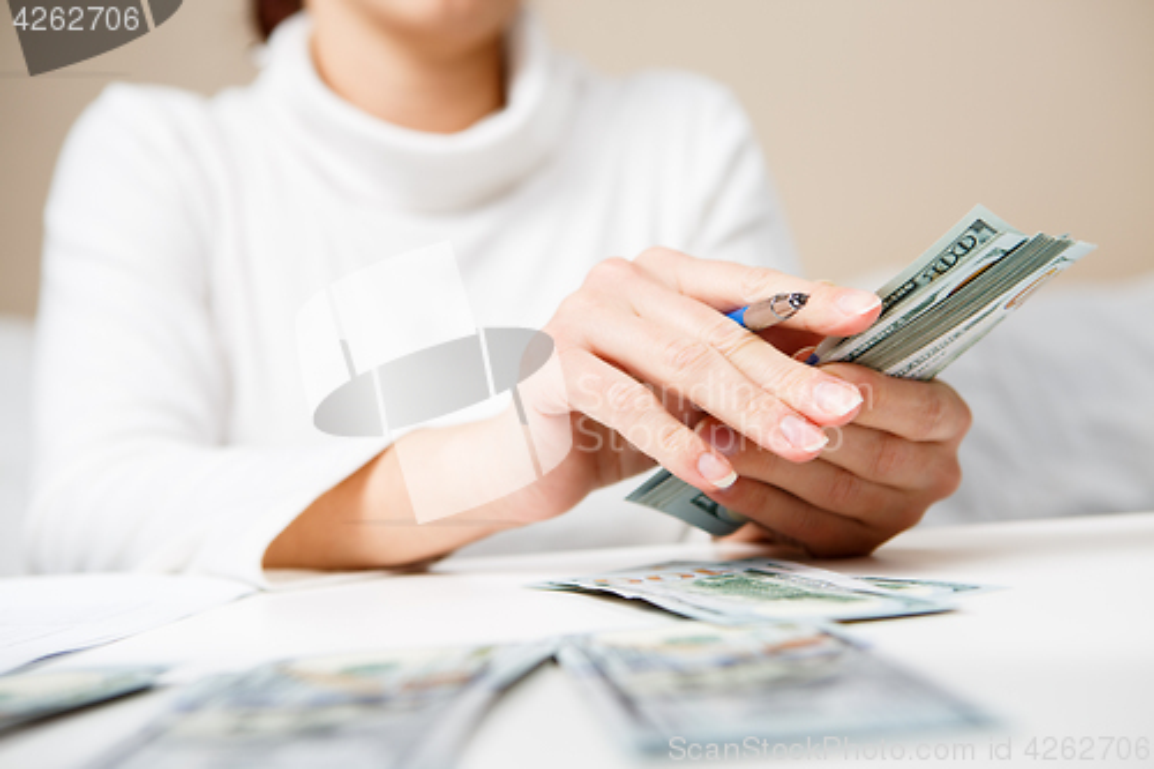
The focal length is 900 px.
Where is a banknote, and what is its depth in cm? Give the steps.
Pixel: (917, 326)
Opposite edges: (663, 511), (1042, 234)
Size in the image = sqrt((1042 - 663)^2 + (511 - 234)^2) = 469 px
Real size: about 14.0 cm
Distance = focal length * real size / size in the image = 900 * 14.0 / 469 = 26.9 cm
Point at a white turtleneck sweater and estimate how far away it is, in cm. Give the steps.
Pixel: (305, 218)
Opposite edges: (35, 412), (742, 114)
Size in the image = sqrt((742 - 35)^2 + (412 - 114)^2) = 767 px
Real size: about 46.4 cm
Distance = focal length * real size / size in the image = 900 * 46.4 / 767 = 54.4 cm
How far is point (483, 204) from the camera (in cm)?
59.3
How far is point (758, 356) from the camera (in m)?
0.285
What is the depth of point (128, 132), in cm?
55.3
